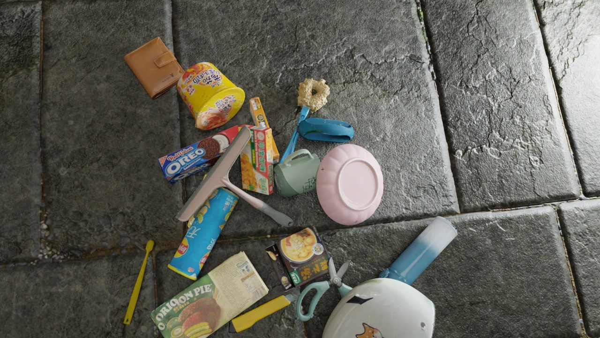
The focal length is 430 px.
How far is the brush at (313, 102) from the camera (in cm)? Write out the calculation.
Edges: (305, 78), (285, 157)
Physical size parallel to the image plane ≈ 20.4 cm
Apparent size = sqrt((305 - 285)^2 + (157 - 78)^2) = 81 px
Distance from the camera = focal length * physical size / apparent size = 430 * 20.4 / 81 = 108.3 cm
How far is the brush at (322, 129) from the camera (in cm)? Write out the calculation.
Edges: (298, 127), (354, 132)
Physical size parallel to the image plane ≈ 13.6 cm
Apparent size = sqrt((354 - 298)^2 + (132 - 127)^2) = 56 px
Distance from the camera = focal length * physical size / apparent size = 430 * 13.6 / 56 = 104.4 cm
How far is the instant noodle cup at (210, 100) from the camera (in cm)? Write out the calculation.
Edges: (181, 76), (231, 118)
Physical size parallel to the image plane ≈ 15.6 cm
Apparent size = sqrt((231 - 181)^2 + (118 - 76)^2) = 65 px
Distance from the camera = focal length * physical size / apparent size = 430 * 15.6 / 65 = 103.2 cm
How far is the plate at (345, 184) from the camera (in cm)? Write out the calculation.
Edges: (349, 144), (349, 225)
Physical size parallel to the image plane ≈ 19.1 cm
Apparent size = 225 - 144 = 81 px
Distance from the camera = focal length * physical size / apparent size = 430 * 19.1 / 81 = 101.4 cm
